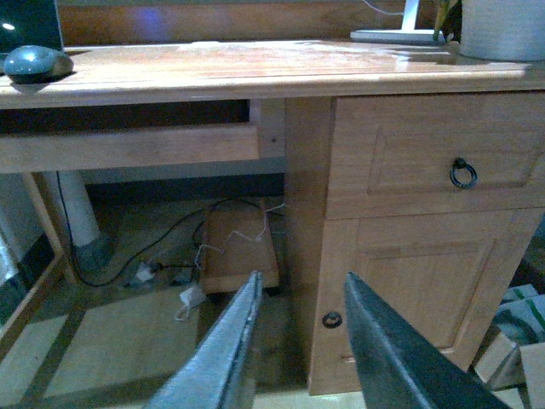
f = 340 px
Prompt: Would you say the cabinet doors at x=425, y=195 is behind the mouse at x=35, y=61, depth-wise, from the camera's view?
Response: yes

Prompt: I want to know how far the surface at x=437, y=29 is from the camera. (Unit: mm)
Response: 602 mm

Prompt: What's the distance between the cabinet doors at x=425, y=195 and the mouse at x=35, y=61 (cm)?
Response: 55.8 cm

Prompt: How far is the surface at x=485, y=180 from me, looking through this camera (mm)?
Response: 526 mm

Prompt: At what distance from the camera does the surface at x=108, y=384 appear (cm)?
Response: 85.5 cm

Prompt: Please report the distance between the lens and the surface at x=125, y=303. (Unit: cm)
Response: 108.8 cm

